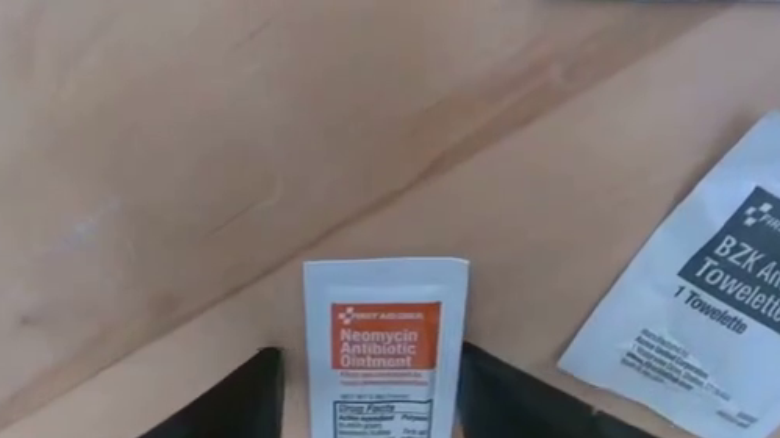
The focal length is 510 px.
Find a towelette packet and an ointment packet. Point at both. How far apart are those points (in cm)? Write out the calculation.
Towelette packet: at (715, 305), depth ≈ 9.5 cm
Ointment packet: at (382, 380), depth ≈ 10.4 cm
Offset in the image plane ≈ 6.4 cm
Depth offset = 10.4 - 9.5 = 0.9 cm
Distance = sqrt(offset in the image plane^2 + depth offset^2) = sqrt(6.4^2 + 0.9^2) = 6.5 cm
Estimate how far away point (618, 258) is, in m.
0.093
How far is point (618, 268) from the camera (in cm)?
9.4
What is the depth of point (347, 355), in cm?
10.2
